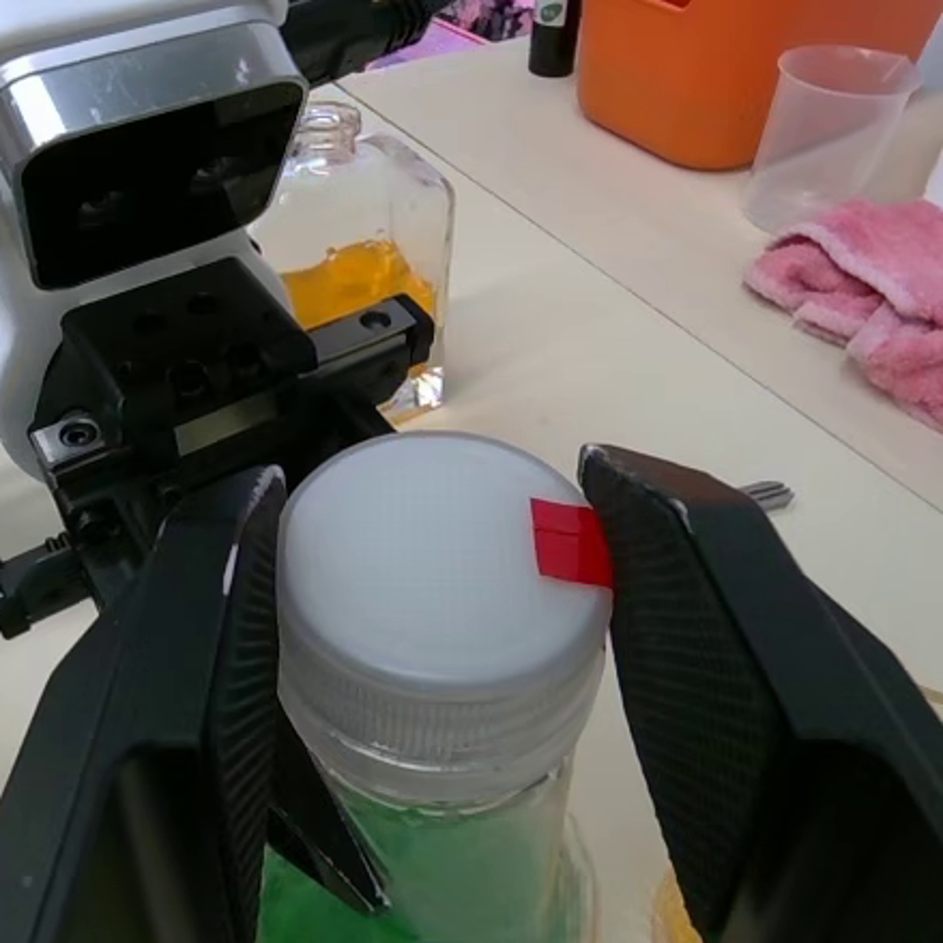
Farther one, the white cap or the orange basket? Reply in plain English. When the white cap and the orange basket are compared by camera distance, the farther is the orange basket.
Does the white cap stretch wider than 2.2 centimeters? Yes.
